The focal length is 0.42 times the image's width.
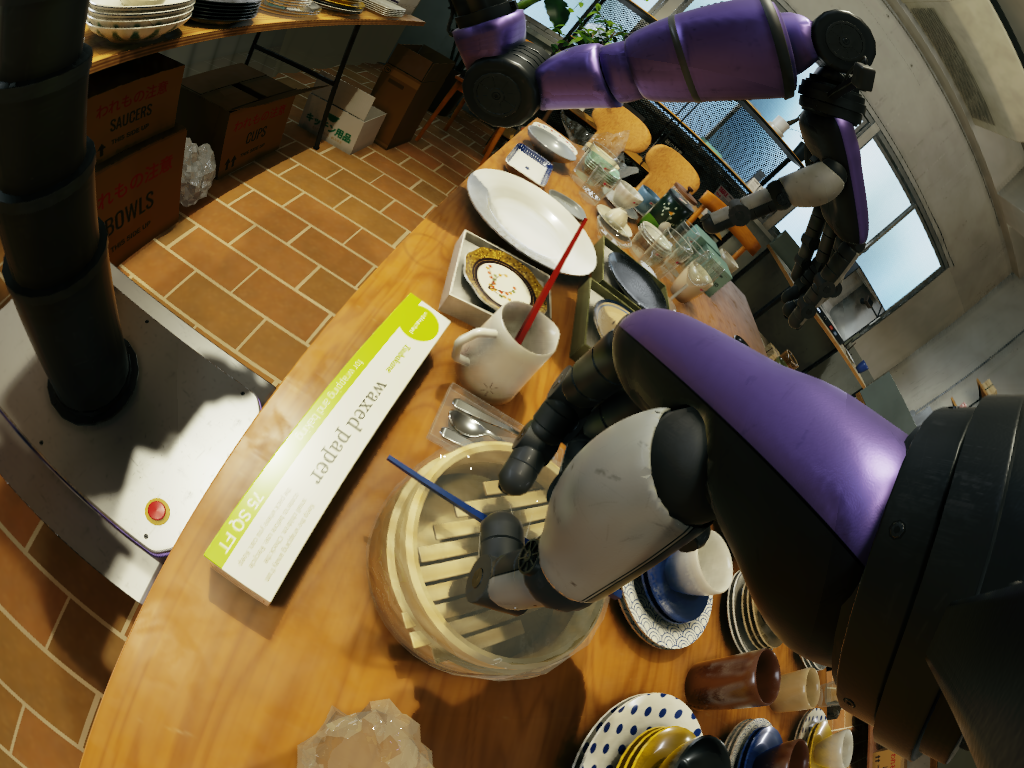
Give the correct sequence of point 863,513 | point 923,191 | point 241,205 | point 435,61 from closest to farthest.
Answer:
point 863,513
point 241,205
point 435,61
point 923,191

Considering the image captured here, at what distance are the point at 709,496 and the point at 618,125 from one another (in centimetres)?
267.4

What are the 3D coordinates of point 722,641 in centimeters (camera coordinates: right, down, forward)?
(29.6, 36.2, 47.2)

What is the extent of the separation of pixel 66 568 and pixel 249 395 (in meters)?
0.625

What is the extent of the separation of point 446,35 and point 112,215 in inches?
113.74

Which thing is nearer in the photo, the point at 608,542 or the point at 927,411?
the point at 608,542

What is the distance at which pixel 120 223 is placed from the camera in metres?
0.779

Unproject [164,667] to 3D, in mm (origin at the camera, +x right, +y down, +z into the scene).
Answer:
(-235, 192, 173)

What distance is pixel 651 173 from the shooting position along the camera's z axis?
91.55 inches

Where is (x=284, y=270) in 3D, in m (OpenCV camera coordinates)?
(-0.751, -0.374, 1.235)

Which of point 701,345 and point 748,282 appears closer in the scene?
point 701,345

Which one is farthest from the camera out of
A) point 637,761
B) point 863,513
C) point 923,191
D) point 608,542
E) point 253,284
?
point 923,191

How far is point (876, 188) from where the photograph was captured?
2435 millimetres

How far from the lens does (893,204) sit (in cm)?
245.2

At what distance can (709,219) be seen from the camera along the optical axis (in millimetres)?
470

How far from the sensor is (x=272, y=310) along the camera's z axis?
1139mm

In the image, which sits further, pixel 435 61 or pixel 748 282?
pixel 748 282

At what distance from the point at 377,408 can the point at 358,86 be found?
9.622 ft

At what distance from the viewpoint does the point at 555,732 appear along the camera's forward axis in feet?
0.978

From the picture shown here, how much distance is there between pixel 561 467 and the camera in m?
0.261

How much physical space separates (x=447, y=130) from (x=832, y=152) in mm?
2664

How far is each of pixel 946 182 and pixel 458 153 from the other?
4.197 meters

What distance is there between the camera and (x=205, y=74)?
1.049m
